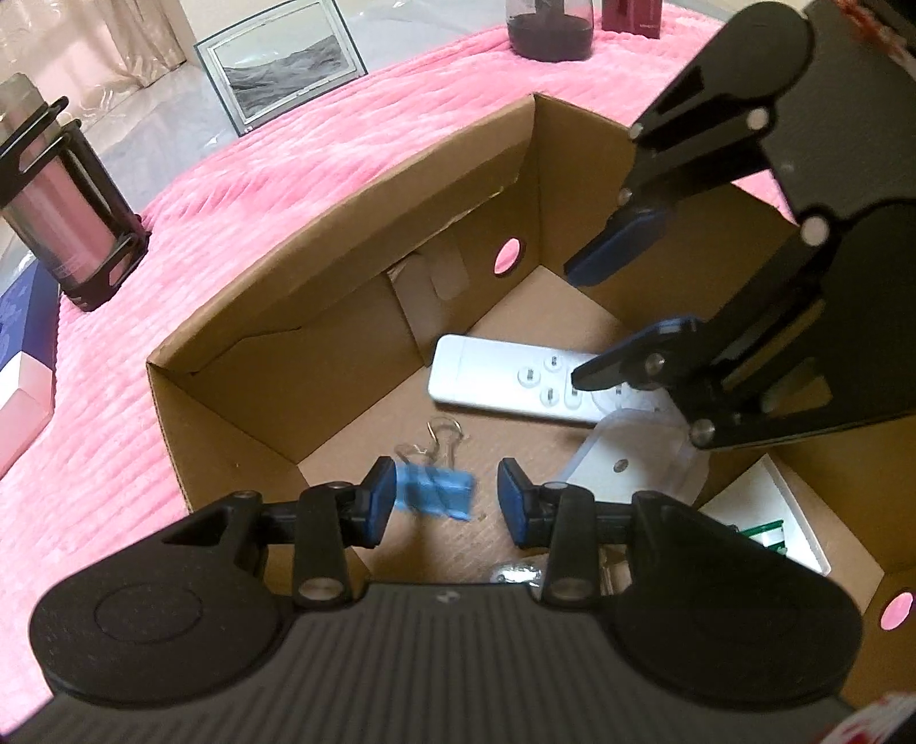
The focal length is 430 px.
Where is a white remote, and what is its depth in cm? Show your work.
Pixel: (498, 377)
Edge pixels: (544, 419), (554, 348)
Size in pixels = √((554 - 544)² + (419 - 348)²) = 72 px
True size ≈ 3.9 cm
Distance = focal length × true size / size in pixels = 430 × 3.9 / 72 = 23.3 cm
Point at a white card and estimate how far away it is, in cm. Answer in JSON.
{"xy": [768, 515], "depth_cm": 17.1}
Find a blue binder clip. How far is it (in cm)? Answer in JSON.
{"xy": [437, 491], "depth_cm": 20.7}
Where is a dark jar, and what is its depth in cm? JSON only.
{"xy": [549, 28], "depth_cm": 43.3}
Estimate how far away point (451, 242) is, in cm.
19.5
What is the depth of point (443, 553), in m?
0.203
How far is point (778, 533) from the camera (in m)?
0.162
